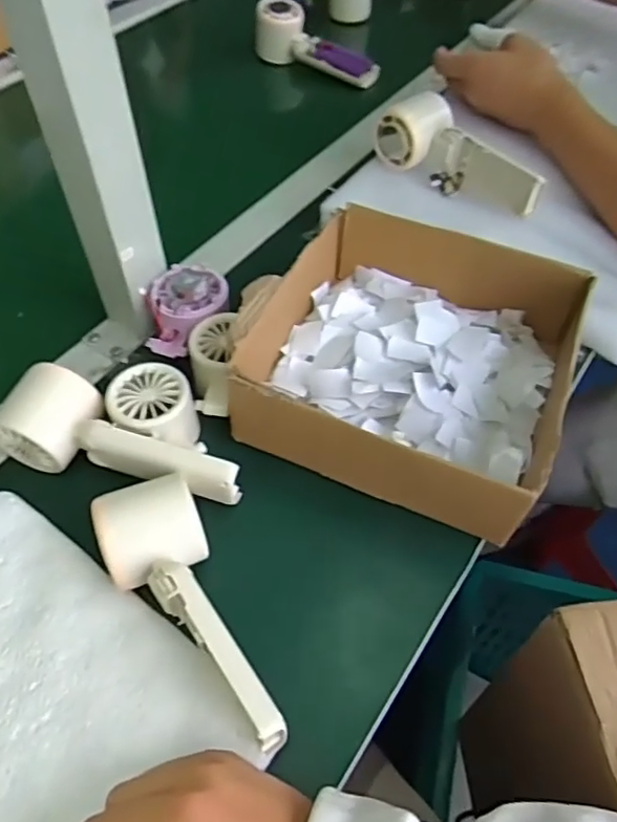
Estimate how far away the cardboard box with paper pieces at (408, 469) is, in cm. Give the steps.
Edge pixels: (236, 347), (551, 474)
Real size ≈ 24.7 cm
Size in pixels = sqrt((551 - 236)^2 + (474 - 347)^2) = 340 px
Focal length ≈ 620 px
Distance from the camera = focal length * real size / size in pixels = 620 * 24.7 / 340 = 45.0 cm
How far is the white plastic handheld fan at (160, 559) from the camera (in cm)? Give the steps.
Edge pixels: (151, 479), (264, 752)
Real size ≈ 16.1 cm
Size in pixels = sqrt((264 - 151)^2 + (752 - 479)^2) = 295 px
Distance from the camera = focal length * real size / size in pixels = 620 * 16.1 / 295 = 33.8 cm
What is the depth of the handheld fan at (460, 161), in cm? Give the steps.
Edge pixels: (380, 118), (538, 199)
Real size ≈ 16.1 cm
Size in pixels = sqrt((538 - 380)^2 + (199 - 118)^2) = 178 px
Distance from the camera = focal length * real size / size in pixels = 620 * 16.1 / 178 = 56.1 cm
